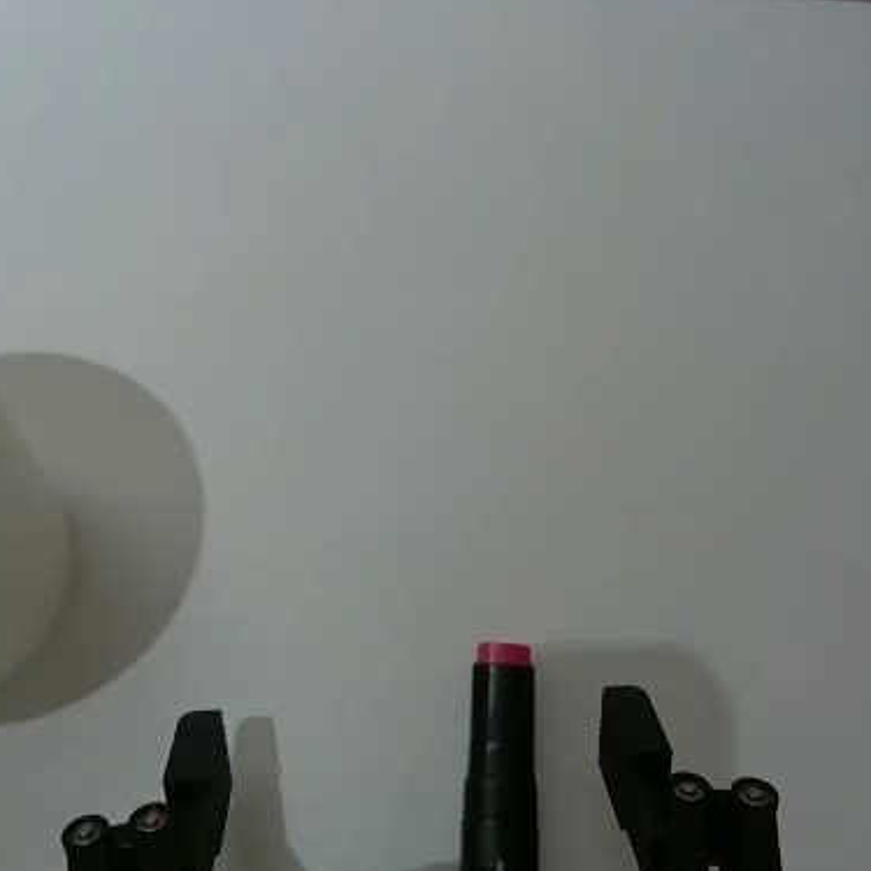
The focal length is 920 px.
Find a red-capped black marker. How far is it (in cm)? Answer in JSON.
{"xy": [498, 858], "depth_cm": 18.3}
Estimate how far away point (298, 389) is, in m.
0.25
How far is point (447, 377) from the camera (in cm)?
24.9
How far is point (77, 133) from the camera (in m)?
0.28
